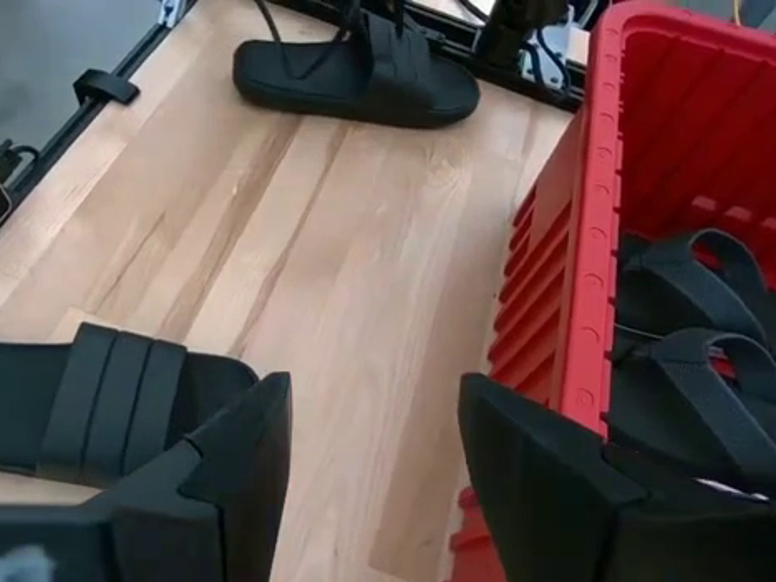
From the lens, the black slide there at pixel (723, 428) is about 39.5cm away.
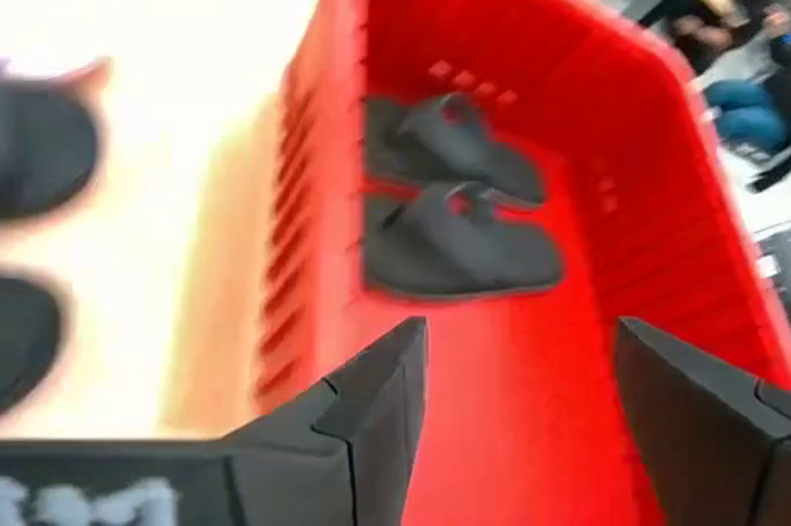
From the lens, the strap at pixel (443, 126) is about 52.3cm away.
